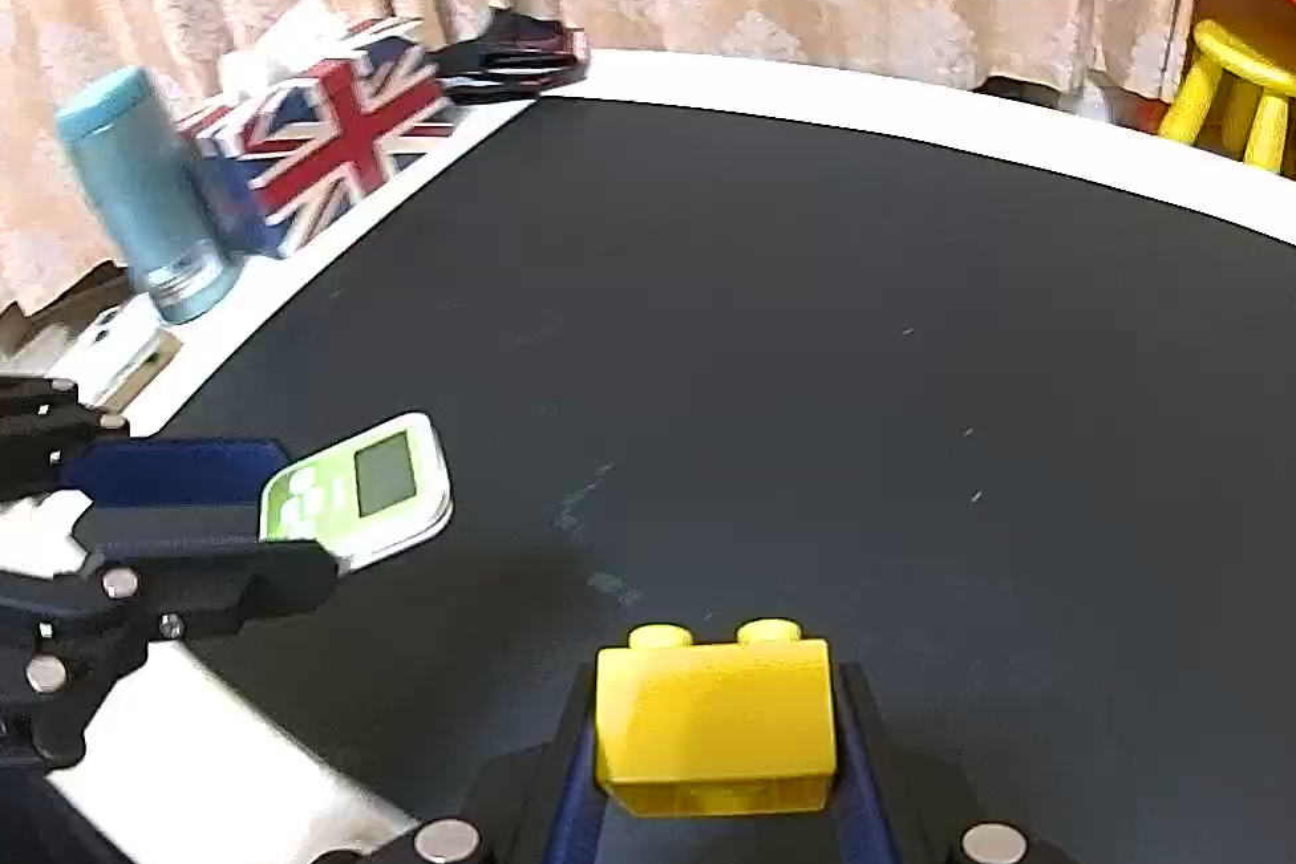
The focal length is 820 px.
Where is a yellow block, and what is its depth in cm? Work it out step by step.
Position in the image: (700, 729)
Endpoints: (595, 725), (833, 713)
Size in the image = sqrt((833 - 595)^2 + (725 - 713)^2) = 238 px
Physical size ≈ 3.1 cm
Depth = focal length * physical size / size in the image = 820 * 3.1 / 238 = 10.7 cm
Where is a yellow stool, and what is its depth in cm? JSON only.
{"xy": [1268, 69], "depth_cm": 95.8}
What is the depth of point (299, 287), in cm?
42.5
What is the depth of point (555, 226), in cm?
42.8
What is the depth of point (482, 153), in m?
0.501
